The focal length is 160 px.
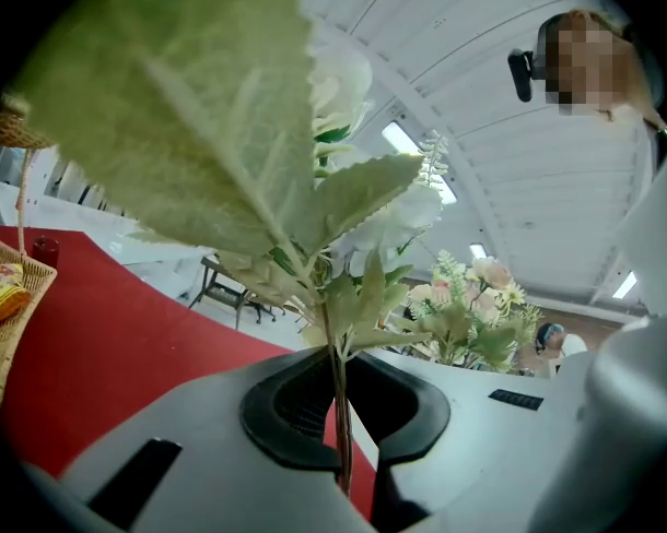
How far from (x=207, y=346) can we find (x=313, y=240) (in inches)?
13.40

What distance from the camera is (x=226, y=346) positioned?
29.9 cm

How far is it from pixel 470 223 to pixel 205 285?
12.192 ft

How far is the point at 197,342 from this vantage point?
0.252m

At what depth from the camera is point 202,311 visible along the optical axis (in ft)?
5.142

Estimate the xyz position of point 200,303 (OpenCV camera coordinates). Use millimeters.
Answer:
(-1626, 449, 1684)

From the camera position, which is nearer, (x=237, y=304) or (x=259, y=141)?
(x=259, y=141)

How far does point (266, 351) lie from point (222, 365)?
0.137 metres

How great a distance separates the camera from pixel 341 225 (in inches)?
3.34

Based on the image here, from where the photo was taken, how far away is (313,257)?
0.310 ft

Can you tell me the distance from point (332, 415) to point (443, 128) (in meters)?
2.206

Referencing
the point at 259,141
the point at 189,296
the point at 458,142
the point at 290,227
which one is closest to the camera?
the point at 259,141

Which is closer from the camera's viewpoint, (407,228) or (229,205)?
(229,205)

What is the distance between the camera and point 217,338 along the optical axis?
0.305 metres

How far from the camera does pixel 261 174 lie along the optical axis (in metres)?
0.068

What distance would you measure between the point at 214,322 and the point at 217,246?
15.57 inches

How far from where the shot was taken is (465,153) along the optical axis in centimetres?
129.8

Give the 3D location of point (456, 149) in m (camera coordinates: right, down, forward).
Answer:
(1.304, -1.256, 1.281)

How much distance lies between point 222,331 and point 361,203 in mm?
428

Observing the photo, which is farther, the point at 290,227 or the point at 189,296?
the point at 189,296

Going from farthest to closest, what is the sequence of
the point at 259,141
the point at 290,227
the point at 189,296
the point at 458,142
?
the point at 189,296 → the point at 458,142 → the point at 290,227 → the point at 259,141

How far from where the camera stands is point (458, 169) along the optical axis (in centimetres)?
140.1

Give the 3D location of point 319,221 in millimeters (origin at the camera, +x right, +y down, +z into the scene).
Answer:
(-7, -24, 86)
